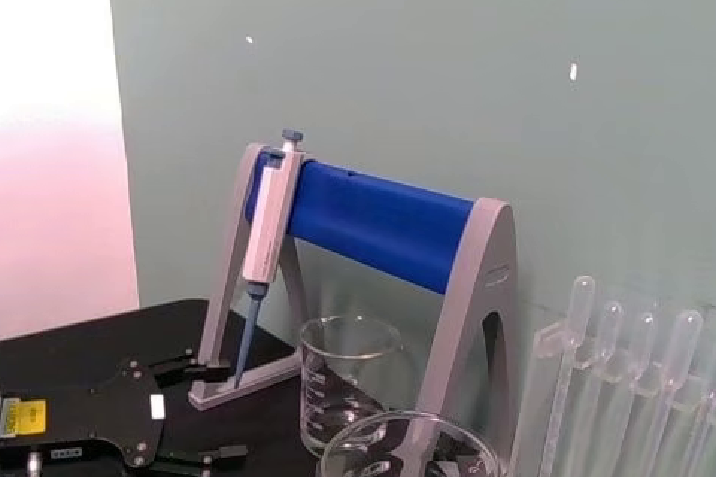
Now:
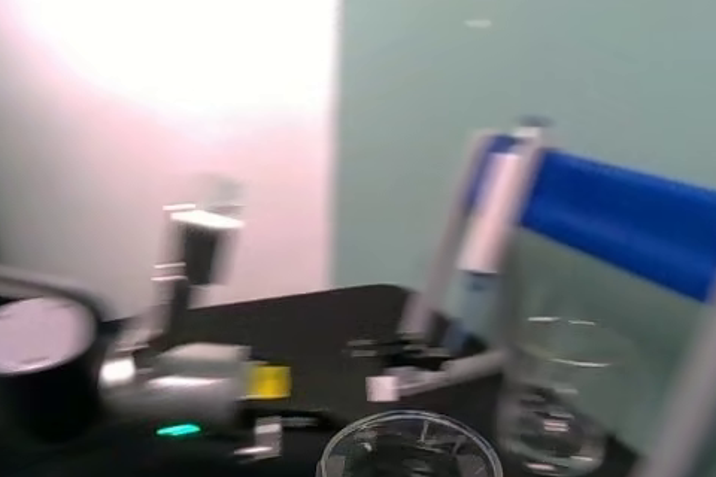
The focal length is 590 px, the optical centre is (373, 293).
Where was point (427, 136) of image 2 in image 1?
[215, 149]
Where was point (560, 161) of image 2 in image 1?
[317, 172]
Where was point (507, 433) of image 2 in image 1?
[305, 429]
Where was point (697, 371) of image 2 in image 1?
[435, 352]
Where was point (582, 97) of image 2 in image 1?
[343, 111]
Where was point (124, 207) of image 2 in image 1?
out of view
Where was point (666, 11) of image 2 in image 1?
[399, 34]
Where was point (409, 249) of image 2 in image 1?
[212, 262]
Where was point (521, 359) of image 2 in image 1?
[304, 360]
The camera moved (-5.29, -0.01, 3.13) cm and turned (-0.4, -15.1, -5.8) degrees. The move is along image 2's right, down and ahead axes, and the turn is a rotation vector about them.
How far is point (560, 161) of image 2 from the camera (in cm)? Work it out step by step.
Match in image 1: (317, 172)
Lens distortion: small
Without the rotation = (317, 172) rotated by (0.4, 15.1, 5.8) degrees = (486, 169)
Disparity in x = 486 - 560 = -74 px
Pixels from centre = 486 - 373 = 113 px
Depth = (focal length * move right - pixels from centre * move ahead) / disparity = (590 * (-5.29) - 113 * 3.13) / (-74) = (-3121.1 - 353.69) / (-74) = -3474.79 / (-74) = 47.0 cm
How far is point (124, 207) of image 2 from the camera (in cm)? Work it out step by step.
Match in image 1: out of view, so can't triangulate
Depth by eye ~ 97.2 cm
